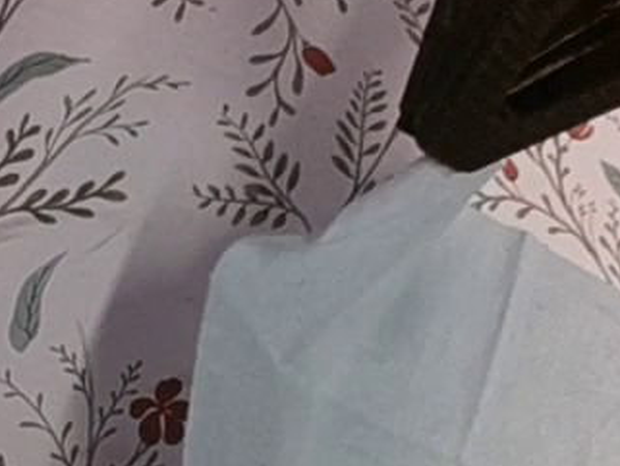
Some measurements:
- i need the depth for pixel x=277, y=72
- 174 mm
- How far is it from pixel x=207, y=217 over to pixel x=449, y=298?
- 61 mm
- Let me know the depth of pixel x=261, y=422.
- 137 mm
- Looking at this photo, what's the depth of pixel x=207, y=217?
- 155 mm
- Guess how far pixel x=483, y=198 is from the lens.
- 171 mm
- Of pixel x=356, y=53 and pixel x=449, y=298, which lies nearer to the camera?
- pixel x=449, y=298
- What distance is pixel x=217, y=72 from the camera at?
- 171 mm
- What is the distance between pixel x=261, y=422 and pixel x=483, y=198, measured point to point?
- 83 mm
